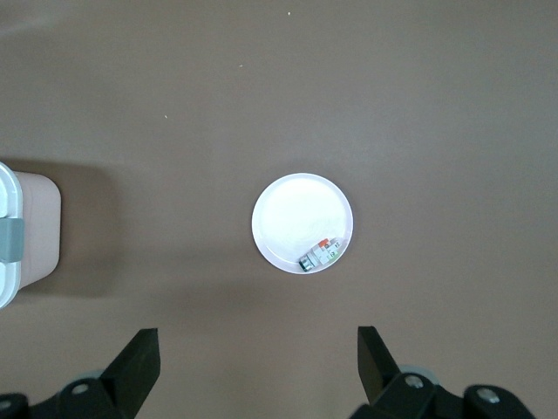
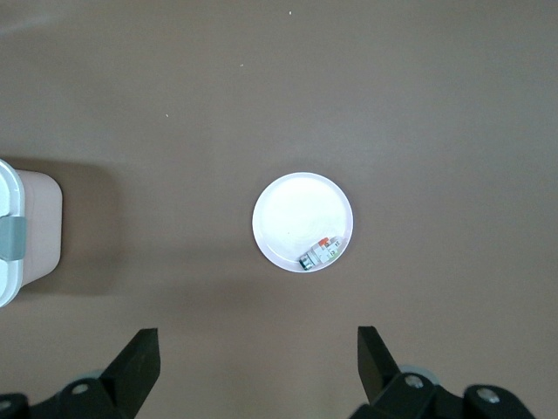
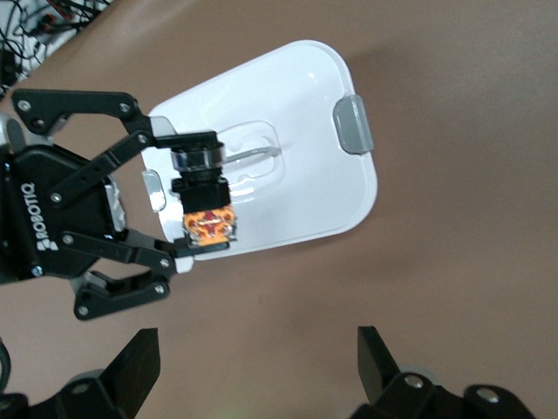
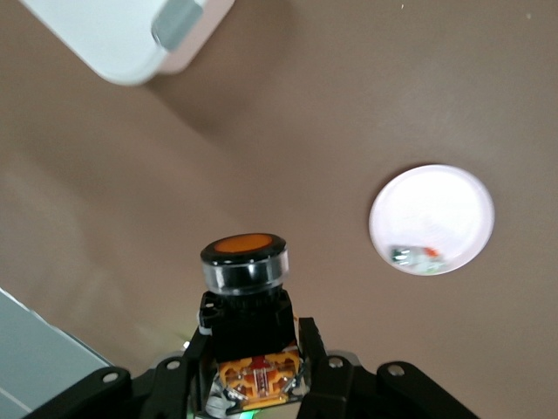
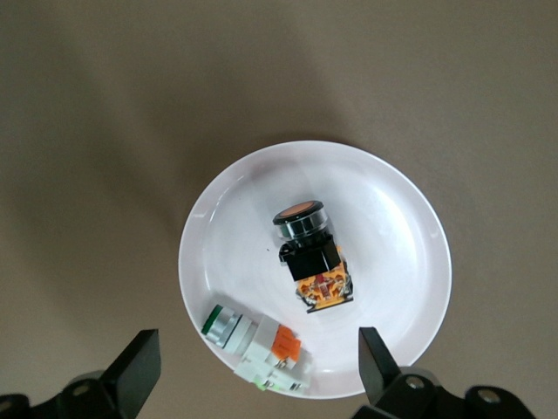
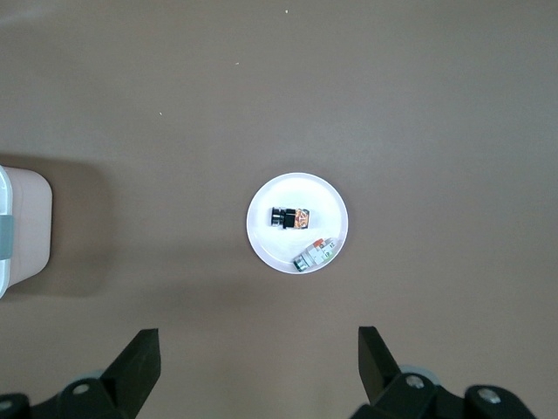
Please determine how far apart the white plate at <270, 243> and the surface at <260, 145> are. about 183 millimetres
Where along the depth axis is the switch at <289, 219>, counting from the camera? about 603 millimetres
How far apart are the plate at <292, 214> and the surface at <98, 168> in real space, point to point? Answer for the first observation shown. about 378 millimetres
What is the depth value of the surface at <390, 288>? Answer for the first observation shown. about 636 millimetres
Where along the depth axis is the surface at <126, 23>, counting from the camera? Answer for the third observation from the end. about 404 millimetres
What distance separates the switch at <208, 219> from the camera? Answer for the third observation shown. about 223 millimetres
